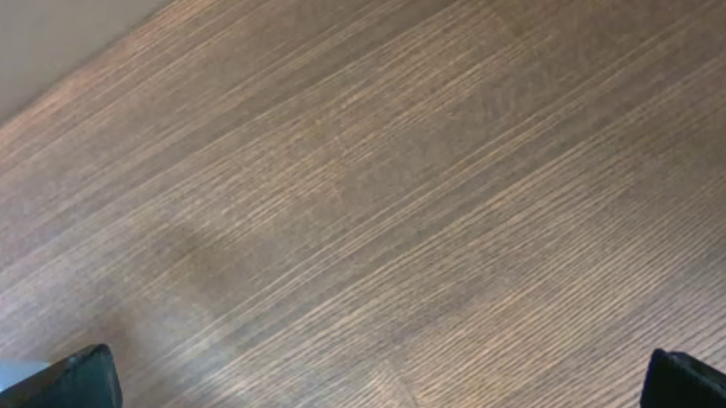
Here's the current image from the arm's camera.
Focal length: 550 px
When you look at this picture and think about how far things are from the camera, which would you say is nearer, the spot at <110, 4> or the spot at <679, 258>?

spot at <679, 258>

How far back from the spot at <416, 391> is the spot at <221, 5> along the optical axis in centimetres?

9.0

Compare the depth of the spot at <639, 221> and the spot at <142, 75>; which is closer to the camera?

spot at <639, 221>

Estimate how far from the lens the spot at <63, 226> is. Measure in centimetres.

36.7

